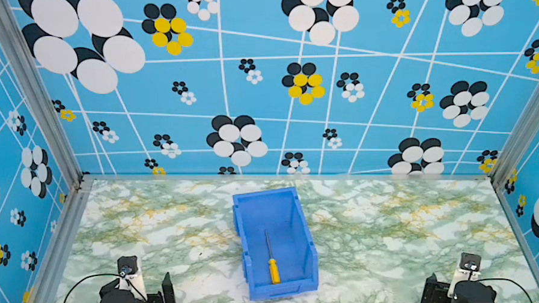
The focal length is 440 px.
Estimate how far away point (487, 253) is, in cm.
106.8
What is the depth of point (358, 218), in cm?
114.1
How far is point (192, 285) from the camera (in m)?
1.014
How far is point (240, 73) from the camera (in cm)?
102.5
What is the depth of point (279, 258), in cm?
104.3
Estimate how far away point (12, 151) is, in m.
0.982
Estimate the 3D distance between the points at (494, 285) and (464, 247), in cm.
11.2
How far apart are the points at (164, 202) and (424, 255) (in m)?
0.669
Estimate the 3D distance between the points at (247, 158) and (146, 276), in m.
0.429
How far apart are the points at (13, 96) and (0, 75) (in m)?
0.055
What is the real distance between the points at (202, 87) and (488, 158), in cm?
79.7
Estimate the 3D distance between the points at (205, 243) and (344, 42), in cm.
56.1
